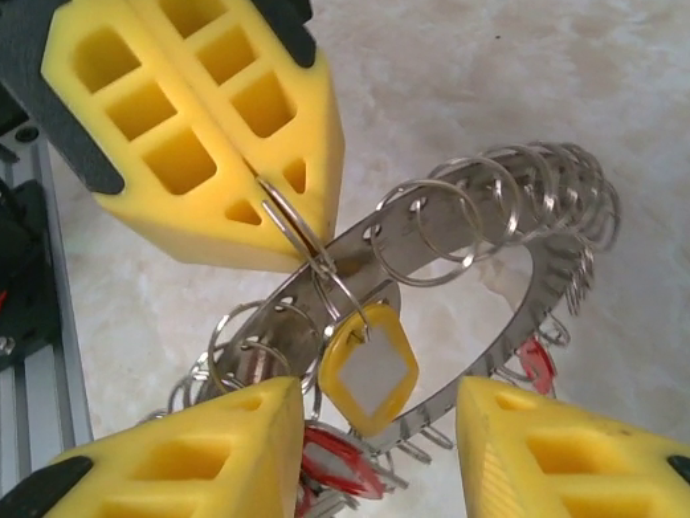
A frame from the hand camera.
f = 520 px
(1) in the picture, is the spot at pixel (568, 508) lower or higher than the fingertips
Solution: lower
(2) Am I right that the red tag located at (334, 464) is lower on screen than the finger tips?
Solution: yes
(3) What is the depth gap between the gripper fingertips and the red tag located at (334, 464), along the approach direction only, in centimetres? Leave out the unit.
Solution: 0.8
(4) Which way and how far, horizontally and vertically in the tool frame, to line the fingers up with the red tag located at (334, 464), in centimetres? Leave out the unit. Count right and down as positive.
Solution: [-1.0, 2.6]
